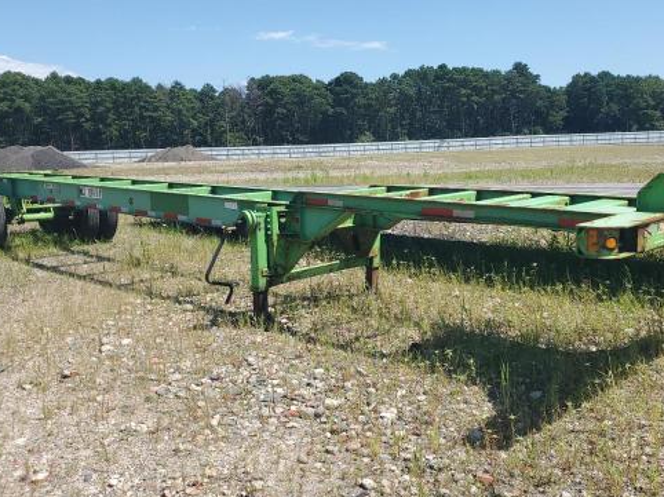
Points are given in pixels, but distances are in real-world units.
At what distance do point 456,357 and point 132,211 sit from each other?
4.74m

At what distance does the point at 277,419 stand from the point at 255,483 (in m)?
0.87

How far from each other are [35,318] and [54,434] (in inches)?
117

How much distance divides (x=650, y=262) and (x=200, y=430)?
5.60 metres

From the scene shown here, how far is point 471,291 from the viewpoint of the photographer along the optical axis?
7649mm

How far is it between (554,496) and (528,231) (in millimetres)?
6992

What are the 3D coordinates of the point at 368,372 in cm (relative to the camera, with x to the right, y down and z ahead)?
(28, 95, 556)

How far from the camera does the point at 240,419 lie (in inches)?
192

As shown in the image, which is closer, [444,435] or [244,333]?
[444,435]

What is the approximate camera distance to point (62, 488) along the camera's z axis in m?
4.03

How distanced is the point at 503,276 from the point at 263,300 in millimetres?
2925

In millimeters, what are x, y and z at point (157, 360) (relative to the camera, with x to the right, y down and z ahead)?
(-1436, 922, 6057)

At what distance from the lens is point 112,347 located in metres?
6.42

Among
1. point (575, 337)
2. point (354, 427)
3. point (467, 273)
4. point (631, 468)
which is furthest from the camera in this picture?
point (467, 273)

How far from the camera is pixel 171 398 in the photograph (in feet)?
17.2

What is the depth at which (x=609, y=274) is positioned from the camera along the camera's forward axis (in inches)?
311

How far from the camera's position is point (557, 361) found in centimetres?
545

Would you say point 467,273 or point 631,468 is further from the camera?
point 467,273

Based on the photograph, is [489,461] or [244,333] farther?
[244,333]

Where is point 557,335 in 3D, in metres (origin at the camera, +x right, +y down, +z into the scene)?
(1.89, 0.73, 6.05)

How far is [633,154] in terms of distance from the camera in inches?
1640

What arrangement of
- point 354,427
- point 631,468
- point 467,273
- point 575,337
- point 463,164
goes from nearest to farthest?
1. point 631,468
2. point 354,427
3. point 575,337
4. point 467,273
5. point 463,164

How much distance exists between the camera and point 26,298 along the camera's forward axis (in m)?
8.37
